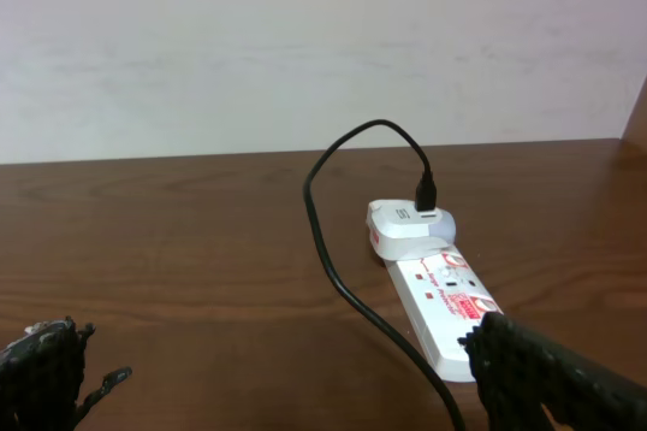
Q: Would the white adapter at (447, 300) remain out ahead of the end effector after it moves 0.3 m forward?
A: No
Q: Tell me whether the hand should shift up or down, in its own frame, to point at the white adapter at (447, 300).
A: It's down in the gripper's frame.
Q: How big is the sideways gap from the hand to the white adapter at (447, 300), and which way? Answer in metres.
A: Close to 0.134 m to the right.
